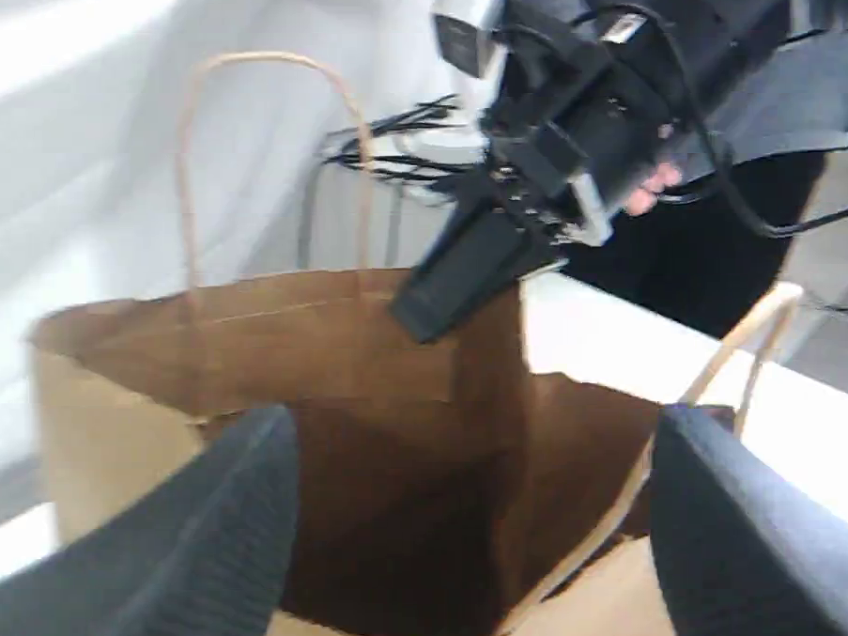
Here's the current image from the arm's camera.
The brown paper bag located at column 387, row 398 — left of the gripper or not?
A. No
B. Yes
B. Yes
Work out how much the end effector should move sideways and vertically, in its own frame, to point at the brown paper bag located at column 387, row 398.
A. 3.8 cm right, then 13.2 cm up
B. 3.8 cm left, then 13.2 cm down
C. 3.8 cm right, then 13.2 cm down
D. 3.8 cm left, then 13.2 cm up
B. 3.8 cm left, then 13.2 cm down
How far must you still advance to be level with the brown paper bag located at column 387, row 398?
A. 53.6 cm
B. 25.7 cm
B. 25.7 cm
